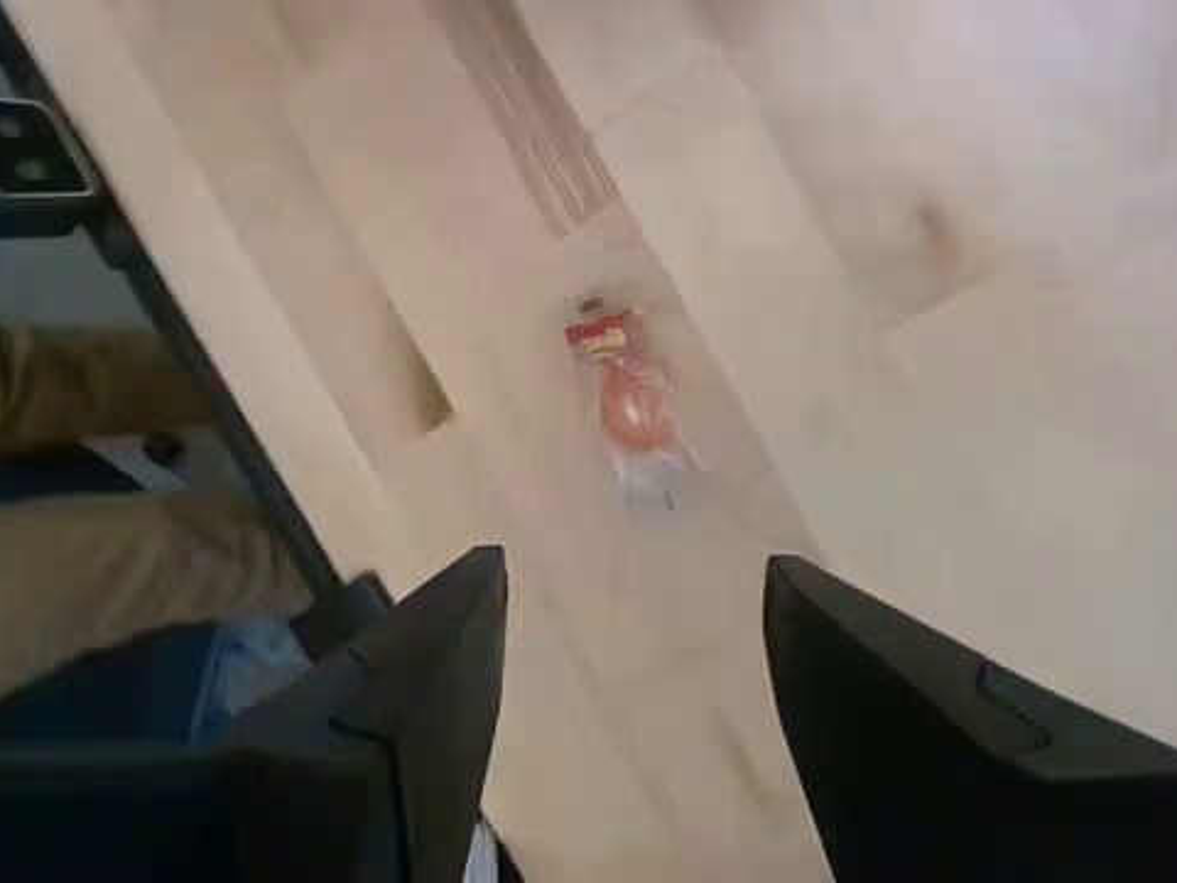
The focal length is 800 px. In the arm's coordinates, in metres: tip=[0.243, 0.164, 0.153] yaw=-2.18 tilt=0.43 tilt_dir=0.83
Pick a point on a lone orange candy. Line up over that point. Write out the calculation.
Lone orange candy: at (626, 393)
Going straight down, the gripper lands at: (817, 366)
Offset right in the image ≈ -0.058 m
Offset up in the image ≈ -0.013 m
Image right, in the arm's axes = (cos(yaw), sin(yaw)) = (cos(-2.18), sin(-2.18)) = (-0.572, -0.820)
Image up, in the arm's axes = (-sin(yaw), cos(yaw)) = (0.820, -0.572)
Move = offset right × image right + offset up × image up = -0.058 × (-0.572, -0.820) + (-0.013) × (0.820, -0.572) = (0.023, 0.055) m
Goal = tip + move = (0.243, 0.164) + (0.023, 0.055) = (0.266, 0.219) m
Distance to move = √(0.023² + 0.055²) = 0.060 m
Lined up already (within 0.02 m)? 0.060 ≥ 0.02, so no
